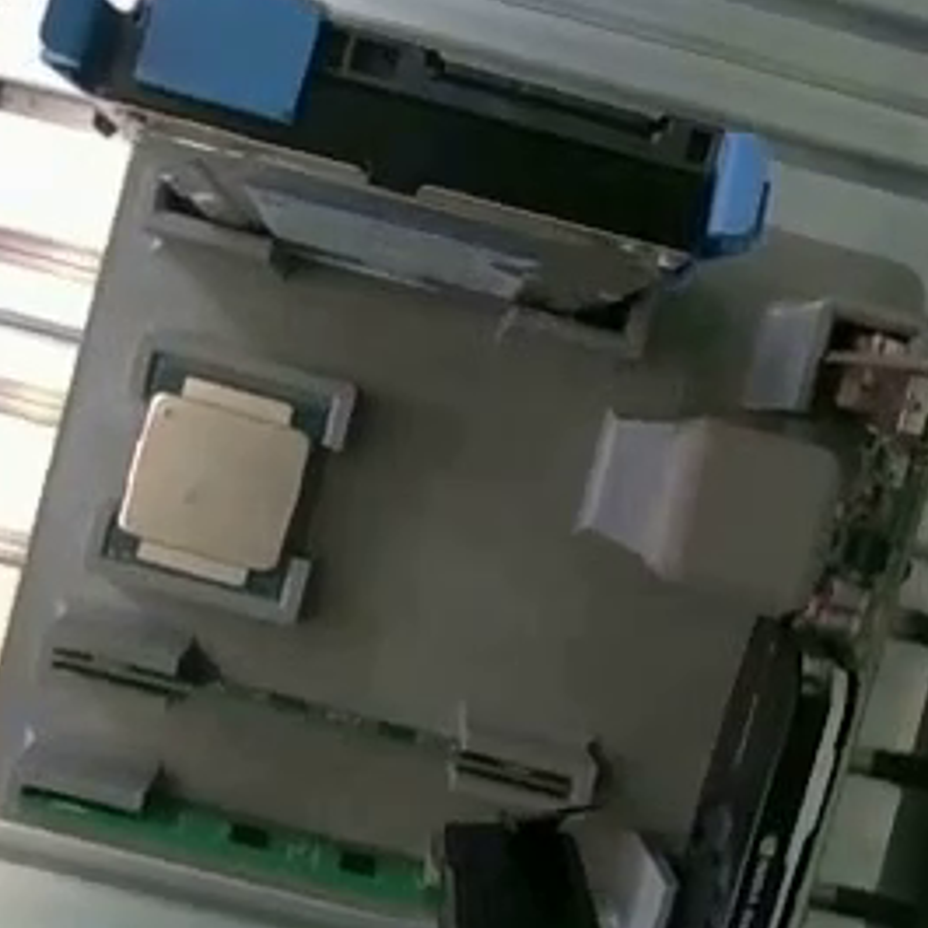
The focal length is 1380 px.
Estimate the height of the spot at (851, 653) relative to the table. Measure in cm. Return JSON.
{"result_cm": 7.7}
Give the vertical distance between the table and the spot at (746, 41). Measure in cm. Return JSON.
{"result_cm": 0.0}
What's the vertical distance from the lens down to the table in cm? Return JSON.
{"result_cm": 38.0}
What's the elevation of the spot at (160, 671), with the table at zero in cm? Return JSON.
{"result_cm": 3.2}
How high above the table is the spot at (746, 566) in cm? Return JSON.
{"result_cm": 14.5}
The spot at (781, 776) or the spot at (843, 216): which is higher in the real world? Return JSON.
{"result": "spot at (781, 776)"}
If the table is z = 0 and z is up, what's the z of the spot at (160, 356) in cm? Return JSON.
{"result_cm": 1.9}
